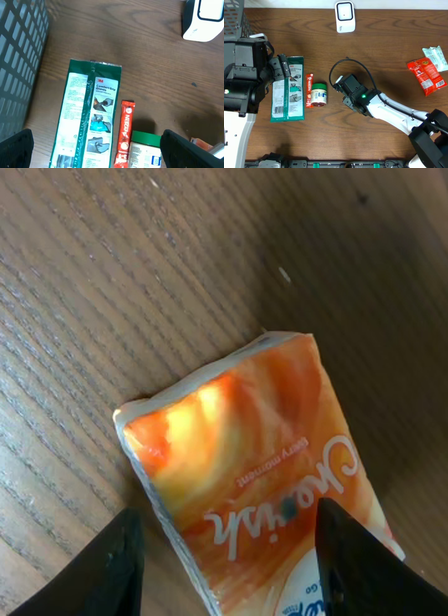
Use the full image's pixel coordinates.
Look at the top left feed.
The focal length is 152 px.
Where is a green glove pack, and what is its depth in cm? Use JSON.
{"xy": [90, 112], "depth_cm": 36.3}
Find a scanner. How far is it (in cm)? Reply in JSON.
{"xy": [204, 18], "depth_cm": 39.3}
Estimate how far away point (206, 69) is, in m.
0.427
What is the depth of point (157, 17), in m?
0.461
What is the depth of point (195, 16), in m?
0.393
